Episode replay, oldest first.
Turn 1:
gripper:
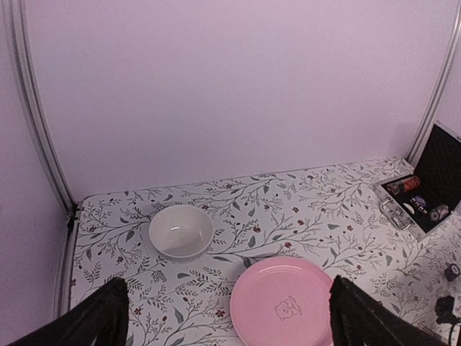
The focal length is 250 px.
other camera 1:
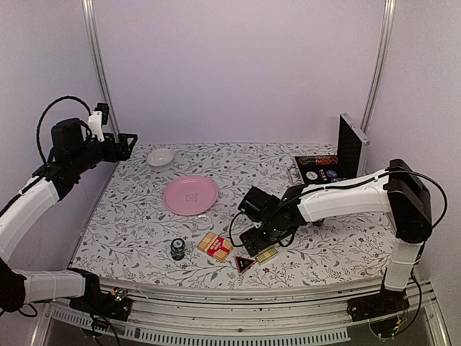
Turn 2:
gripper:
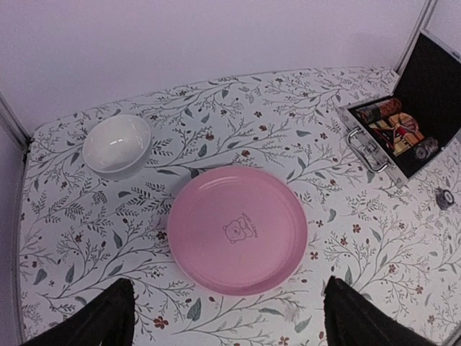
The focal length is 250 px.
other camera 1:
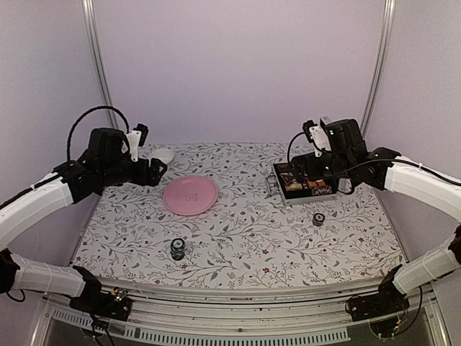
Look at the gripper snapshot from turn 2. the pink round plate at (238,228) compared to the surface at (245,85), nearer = The pink round plate at (238,228)
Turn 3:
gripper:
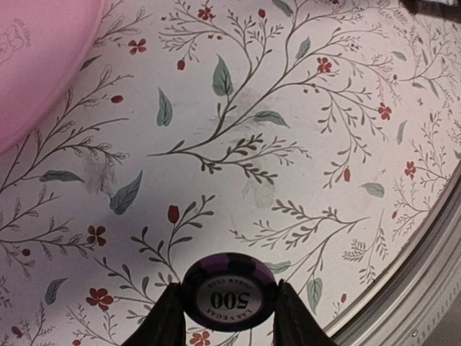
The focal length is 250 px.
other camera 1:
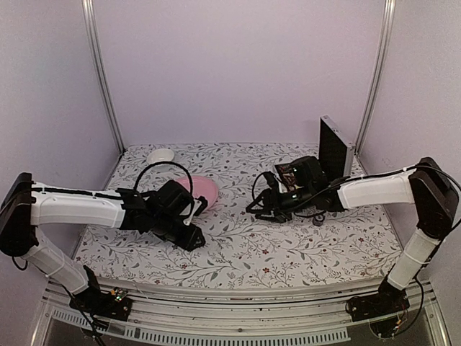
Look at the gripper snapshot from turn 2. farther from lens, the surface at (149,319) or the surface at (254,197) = The surface at (254,197)
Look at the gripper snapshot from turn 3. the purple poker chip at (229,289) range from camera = 3.3 inches
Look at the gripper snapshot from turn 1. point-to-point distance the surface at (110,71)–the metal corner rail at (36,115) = 6.8 inches
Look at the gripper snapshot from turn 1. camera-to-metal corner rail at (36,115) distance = 14.4 inches
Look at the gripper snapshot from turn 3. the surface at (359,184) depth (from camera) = 7.1 inches
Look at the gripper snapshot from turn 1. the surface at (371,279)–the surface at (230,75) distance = 20.0 inches
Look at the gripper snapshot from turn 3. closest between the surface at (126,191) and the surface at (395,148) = The surface at (126,191)
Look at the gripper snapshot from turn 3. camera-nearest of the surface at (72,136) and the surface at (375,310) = The surface at (72,136)
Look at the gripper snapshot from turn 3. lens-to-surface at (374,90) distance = 7.4 inches
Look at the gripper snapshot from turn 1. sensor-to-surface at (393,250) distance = 18.5 inches
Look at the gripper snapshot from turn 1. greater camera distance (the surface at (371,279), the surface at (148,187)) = The surface at (148,187)
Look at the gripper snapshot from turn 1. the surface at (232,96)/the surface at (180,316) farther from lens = The surface at (232,96)
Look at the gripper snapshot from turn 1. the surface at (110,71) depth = 15.3 inches
